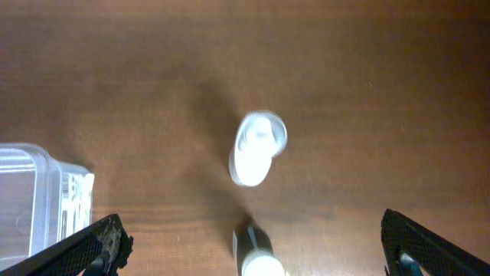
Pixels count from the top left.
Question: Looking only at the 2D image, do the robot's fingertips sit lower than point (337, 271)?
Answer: No.

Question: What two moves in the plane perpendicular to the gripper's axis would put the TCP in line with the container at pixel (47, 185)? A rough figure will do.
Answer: Left by 148 mm, down by 39 mm.

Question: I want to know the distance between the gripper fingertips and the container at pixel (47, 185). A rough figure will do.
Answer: ~173 mm.

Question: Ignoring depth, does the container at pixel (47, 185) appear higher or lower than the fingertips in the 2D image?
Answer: Higher.

